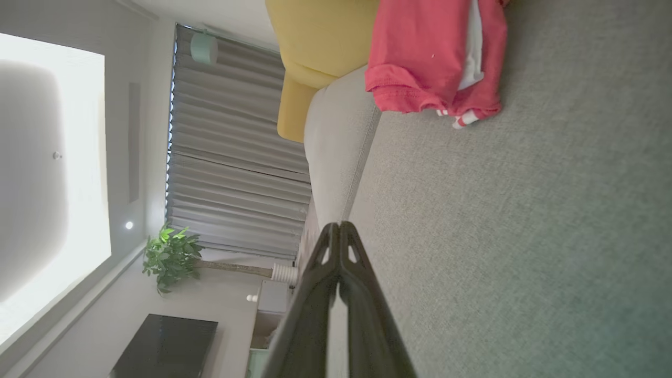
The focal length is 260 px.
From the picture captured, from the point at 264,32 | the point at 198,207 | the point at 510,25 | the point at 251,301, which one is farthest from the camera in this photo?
the point at 198,207

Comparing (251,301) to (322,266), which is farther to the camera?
(251,301)

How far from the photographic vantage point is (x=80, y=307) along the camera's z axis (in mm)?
2514

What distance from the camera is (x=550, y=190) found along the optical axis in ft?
0.395

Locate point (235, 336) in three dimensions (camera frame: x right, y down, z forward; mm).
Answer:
(-1078, 1358, 2755)

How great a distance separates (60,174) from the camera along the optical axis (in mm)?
2287

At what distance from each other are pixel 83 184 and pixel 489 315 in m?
3.621

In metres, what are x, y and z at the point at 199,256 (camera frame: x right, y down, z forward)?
(-1.776, 0.607, 3.346)

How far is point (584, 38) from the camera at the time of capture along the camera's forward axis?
116mm

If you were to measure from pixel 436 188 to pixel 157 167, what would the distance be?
4.214 meters

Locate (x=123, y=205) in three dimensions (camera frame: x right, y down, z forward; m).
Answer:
(-2.698, -0.061, 3.208)

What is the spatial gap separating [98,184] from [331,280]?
3.736 m

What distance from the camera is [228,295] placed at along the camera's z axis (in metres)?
3.230

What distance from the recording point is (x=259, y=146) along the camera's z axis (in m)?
3.585

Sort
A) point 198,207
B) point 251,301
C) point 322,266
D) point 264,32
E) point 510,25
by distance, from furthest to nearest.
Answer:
point 198,207 > point 251,301 > point 264,32 > point 510,25 > point 322,266

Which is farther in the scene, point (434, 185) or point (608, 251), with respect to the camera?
point (434, 185)

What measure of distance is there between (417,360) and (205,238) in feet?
14.383

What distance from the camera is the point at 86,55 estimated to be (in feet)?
7.127

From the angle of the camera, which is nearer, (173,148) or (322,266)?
(322,266)

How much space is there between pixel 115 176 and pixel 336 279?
3.876 metres

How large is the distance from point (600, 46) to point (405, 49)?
121mm

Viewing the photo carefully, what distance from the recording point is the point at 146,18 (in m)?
2.765

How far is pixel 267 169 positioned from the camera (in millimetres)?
3721
